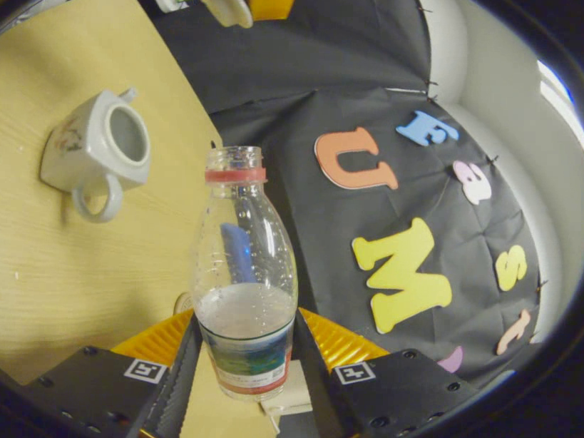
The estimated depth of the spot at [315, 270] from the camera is 67.3 centimetres.
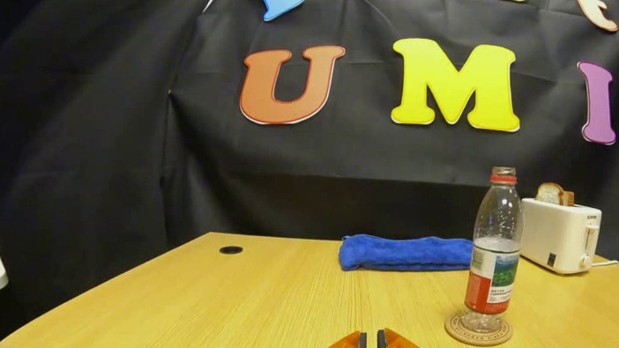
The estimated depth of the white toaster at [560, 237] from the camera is 38.0 centimetres.
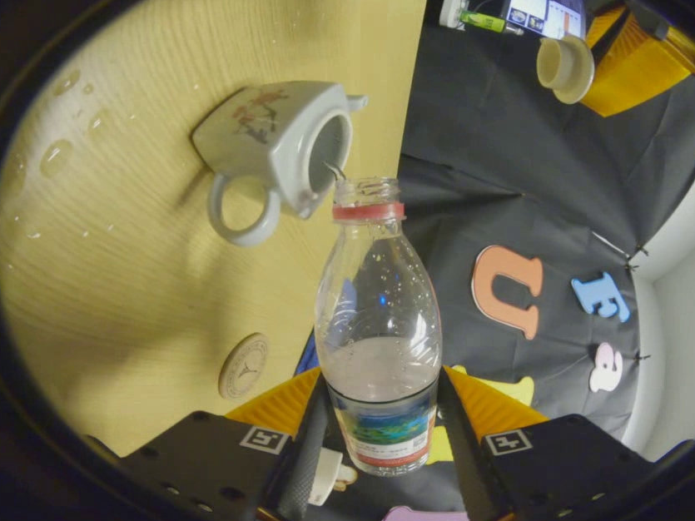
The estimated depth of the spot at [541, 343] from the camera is 68.0 centimetres.
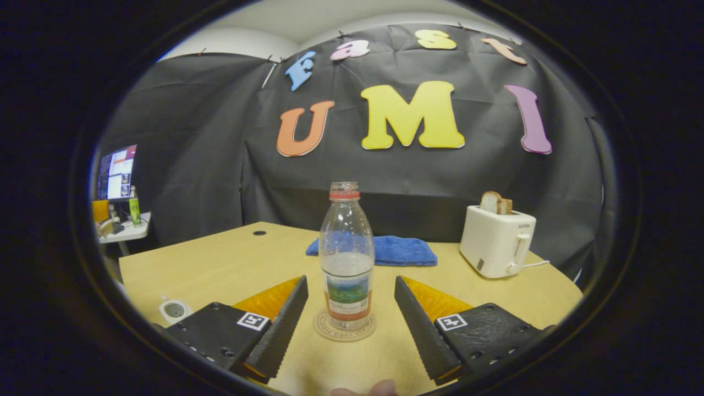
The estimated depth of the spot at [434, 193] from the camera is 51.7 centimetres.
